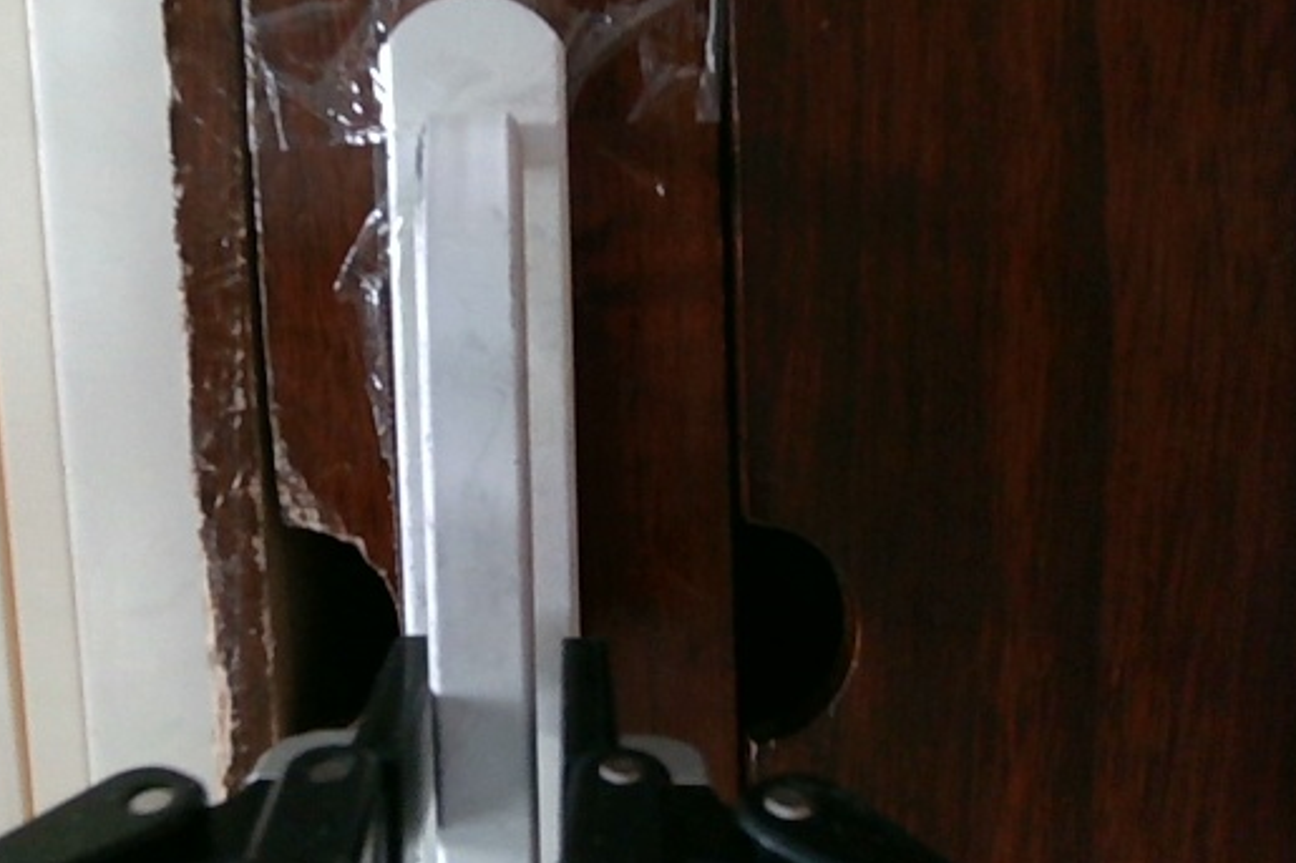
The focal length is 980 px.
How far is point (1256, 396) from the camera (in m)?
0.174
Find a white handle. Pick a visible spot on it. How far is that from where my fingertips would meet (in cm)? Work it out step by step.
Where the fingertips would meet: at (483, 641), depth ≈ 16.3 cm
White handle: at (479, 393), depth ≈ 14.0 cm
Ahead = object depth − fingertip depth = 14.0 − 16.3 = -2.3 cm
Right of the fingertips ≈ 0.1 cm
Down from the fingertips ≈ -4.3 cm
Total distance = √(ahead² + right² + down²) = √((-2.3)² + 0.1² + (-4.3)²) = 4.9 cm
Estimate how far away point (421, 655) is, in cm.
14.8
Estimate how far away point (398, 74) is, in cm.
15.5
